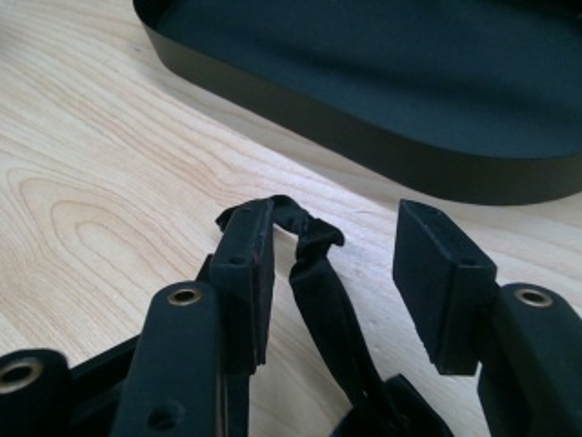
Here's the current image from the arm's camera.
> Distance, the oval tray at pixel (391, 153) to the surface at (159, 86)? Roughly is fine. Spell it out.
six inches
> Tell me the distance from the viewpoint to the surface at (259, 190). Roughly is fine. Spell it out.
seven inches
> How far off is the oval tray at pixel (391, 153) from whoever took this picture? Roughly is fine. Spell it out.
six inches
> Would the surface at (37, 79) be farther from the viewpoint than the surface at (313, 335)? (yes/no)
yes
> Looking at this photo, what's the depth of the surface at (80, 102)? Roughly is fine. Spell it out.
nine inches
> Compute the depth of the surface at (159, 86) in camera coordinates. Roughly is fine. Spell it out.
nine inches
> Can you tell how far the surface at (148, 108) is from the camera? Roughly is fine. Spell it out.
nine inches
